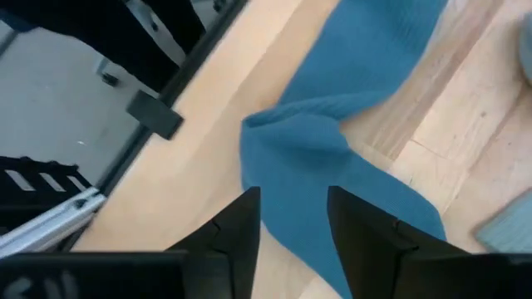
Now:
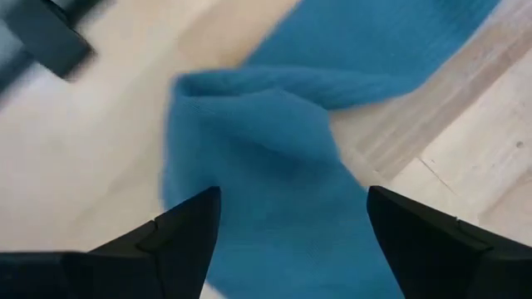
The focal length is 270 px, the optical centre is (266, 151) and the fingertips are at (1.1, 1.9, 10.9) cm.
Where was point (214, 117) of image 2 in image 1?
[268, 139]
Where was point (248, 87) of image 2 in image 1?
[283, 116]
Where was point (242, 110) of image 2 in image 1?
[284, 131]
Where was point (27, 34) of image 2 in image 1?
[141, 115]
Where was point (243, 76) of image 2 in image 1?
[280, 111]
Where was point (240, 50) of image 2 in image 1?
[273, 95]
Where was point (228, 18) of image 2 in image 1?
[261, 78]
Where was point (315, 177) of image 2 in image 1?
[339, 165]
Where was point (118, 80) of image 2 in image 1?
[200, 133]
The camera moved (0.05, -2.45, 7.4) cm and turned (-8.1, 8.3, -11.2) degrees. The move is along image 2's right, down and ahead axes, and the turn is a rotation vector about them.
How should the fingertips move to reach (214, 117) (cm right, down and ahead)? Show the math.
In image 1: (268, 139)
Lens distortion: small
Corrected for the turn = (268, 139) rotated by (8.1, -8.3, 11.2) degrees = (235, 97)
Shift in x = 235 - 214 = 21 px
Pixels from centre = 235 - 266 = -31 px
Depth = (focal length * move right - pixels from centre * move ahead) / shift = (270 * 0.05 - (-31) * 7.4) / 21 = (13.5 - (-229.4)) / 21 = 242.9 / 21 = 11.6 cm
Right of the camera = (x - centre x) * depth / focal length = (214 - 266) * 11.6 / 270 = -2.2 cm
Down from the camera = (y - centre y) * depth / focal length = (117 - 151) * 11.6 / 270 = -1.5 cm
Offset = (right, down, depth) - fingertips = (-2.2, -1.5, 11.6) - (1.1, 1.9, 10.9) = (-3.3, -3.4, 0.7) cm
Would the fingertips close on that exact spot? no
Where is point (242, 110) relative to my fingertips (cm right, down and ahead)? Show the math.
In image 1: (284, 131)
Lens distortion: small
Corrected for the turn = (284, 131) rotated by (8.1, -8.3, 11.2) degrees = (252, 92)
Shift in y = 92 - 110 = -18 px
Pixels from centre = 92 - 151 = -59 px
Depth = (focal length * move down - pixels from centre * move ahead) / shift = (270 * (-2.45) - (-59) * 7.4) / (-18) = (-661.5 - (-436.6)) / (-18) = -224.9 / (-18) = 12.5 cm
Right of the camera = (x - centre x) * depth / focal length = (242 - 266) * 12.5 / 270 = -1.1 cm
Down from the camera = (y - centre y) * depth / focal length = (110 - 151) * 12.5 / 270 = -1.9 cm
Offset = (right, down, depth) - fingertips = (-1.1, -1.9, 12.5) - (1.1, 1.9, 10.9) = (-2.2, -3.8, 1.6) cm
Would the fingertips close on that exact spot? no
